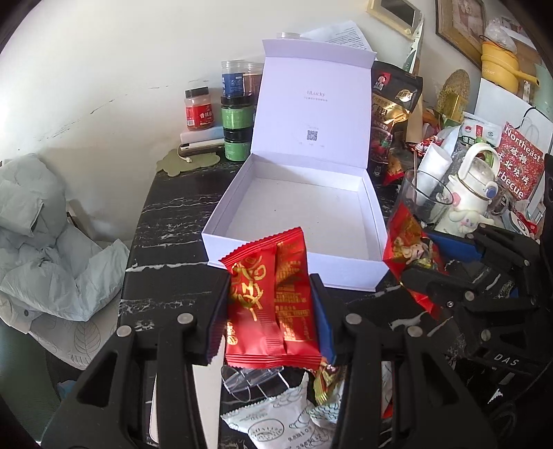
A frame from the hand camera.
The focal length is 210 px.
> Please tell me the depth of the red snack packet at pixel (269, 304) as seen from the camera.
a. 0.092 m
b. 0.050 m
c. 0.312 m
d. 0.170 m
a
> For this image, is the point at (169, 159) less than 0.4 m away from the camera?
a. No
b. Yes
a
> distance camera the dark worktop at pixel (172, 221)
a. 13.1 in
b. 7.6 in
a
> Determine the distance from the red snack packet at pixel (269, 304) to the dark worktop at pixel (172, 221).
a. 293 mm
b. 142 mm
a
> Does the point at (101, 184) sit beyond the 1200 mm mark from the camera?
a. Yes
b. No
b
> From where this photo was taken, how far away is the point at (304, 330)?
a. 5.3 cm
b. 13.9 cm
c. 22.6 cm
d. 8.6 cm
d
